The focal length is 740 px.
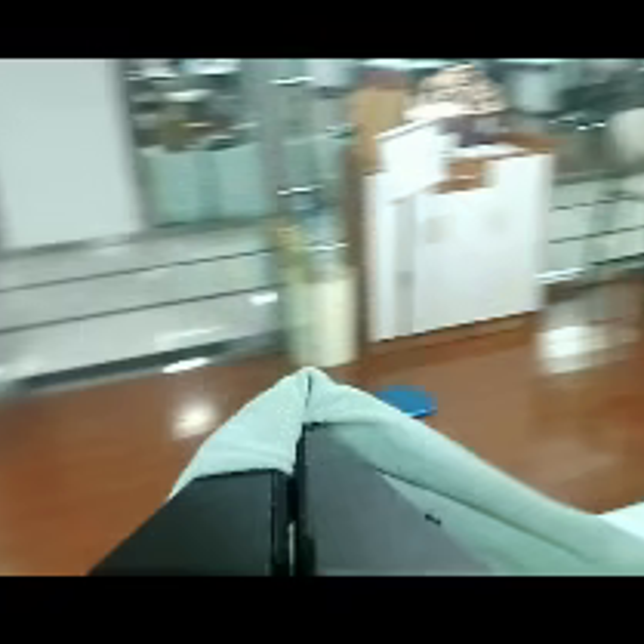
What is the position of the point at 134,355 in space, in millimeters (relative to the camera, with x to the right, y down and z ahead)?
(-610, 110, 2388)

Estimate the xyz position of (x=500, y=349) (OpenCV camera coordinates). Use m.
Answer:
(0.625, 0.097, 2.606)

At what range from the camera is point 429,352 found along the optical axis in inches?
101.79

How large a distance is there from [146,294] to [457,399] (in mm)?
1029

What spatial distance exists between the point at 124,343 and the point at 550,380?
137.5 centimetres

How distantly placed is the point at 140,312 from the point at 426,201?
1011mm

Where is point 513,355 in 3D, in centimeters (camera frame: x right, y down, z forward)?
(65.6, 11.7, 256.2)

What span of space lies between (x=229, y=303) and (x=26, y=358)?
0.658m

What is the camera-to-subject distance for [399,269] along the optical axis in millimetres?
2542

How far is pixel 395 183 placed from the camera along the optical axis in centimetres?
237.3

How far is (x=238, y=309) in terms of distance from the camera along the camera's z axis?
2.467m

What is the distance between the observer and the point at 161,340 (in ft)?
7.921

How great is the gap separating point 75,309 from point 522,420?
138.9 cm

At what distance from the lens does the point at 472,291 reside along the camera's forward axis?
2.728 m

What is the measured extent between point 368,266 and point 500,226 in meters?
0.542

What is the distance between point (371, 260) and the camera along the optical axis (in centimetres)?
248.5

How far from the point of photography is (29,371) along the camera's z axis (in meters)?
2.268

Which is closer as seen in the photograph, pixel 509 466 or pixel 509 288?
pixel 509 466

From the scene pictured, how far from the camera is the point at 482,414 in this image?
2.221 m
